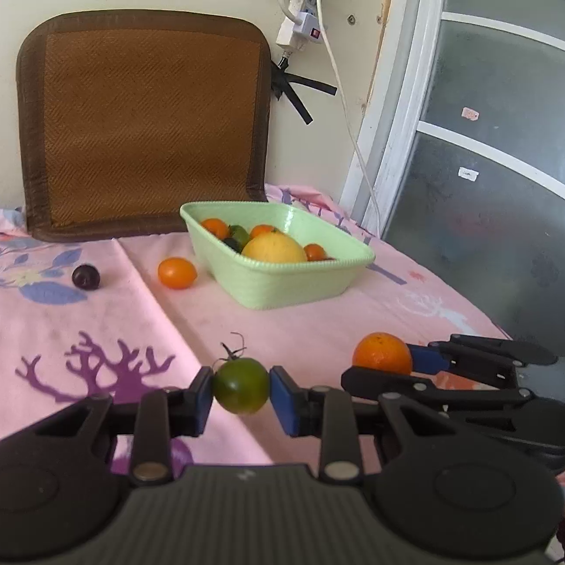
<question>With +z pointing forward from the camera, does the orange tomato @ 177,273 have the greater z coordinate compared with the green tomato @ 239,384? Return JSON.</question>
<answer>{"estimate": "yes"}</answer>
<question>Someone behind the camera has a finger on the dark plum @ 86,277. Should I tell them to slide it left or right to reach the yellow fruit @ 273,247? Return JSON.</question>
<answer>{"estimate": "right"}</answer>
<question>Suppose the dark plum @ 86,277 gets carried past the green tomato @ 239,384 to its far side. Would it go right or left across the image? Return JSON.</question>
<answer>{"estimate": "right"}</answer>
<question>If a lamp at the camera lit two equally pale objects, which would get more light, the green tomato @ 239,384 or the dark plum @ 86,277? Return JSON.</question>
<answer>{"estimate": "the green tomato"}</answer>
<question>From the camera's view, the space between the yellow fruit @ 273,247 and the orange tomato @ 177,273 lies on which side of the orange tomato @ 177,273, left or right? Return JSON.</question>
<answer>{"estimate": "right"}</answer>
